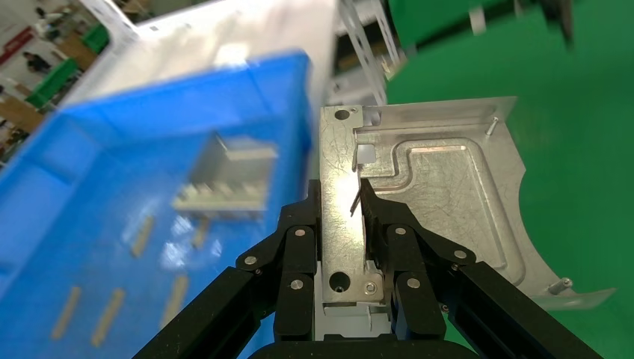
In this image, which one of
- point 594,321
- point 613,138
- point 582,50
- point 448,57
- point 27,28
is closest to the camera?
point 594,321

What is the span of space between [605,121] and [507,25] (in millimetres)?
291

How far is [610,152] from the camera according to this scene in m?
0.43

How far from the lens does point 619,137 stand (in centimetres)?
43.2

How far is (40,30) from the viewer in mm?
2670

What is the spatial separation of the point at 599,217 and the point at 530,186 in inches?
3.24

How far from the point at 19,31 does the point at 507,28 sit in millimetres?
3550

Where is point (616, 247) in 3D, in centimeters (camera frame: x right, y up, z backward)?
(34.1, -7.4, -36.8)

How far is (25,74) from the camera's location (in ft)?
8.59

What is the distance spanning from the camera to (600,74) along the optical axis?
494mm

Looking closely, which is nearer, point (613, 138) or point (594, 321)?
point (594, 321)

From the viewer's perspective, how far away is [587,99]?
1.574 feet

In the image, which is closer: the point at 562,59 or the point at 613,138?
the point at 613,138

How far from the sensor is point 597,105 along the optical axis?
18.45 inches

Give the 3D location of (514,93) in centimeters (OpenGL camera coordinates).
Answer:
(33.0, 15.1, -54.1)

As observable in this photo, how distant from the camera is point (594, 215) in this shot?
0.40 meters

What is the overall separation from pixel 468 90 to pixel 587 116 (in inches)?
7.16
